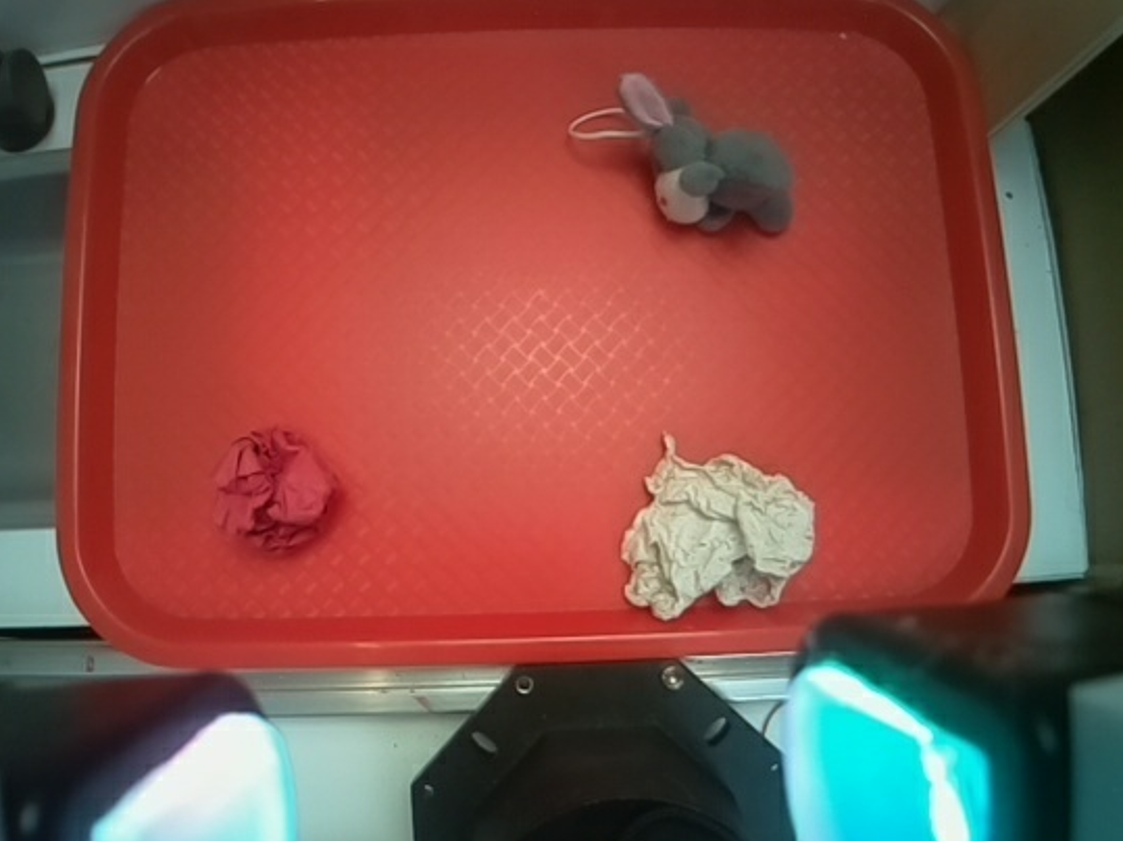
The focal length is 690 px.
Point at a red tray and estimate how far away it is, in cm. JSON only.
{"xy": [536, 340], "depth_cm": 31.7}
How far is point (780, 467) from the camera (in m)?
0.313
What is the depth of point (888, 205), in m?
0.323
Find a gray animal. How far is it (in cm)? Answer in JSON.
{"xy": [717, 173], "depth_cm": 30.2}
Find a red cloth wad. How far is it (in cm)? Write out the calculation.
Location: (273, 486)
Edges: (223, 462), (326, 517)
Apparent size = sqrt((326 - 223)**2 + (517 - 462)**2) = 117 px
Physical size ~ 5.1 cm
Depth = focal length * physical size / apparent size = 690 * 5.1 / 117 = 30.1 cm
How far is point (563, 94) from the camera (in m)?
0.324
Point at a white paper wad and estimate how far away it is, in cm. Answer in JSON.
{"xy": [721, 529], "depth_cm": 30.0}
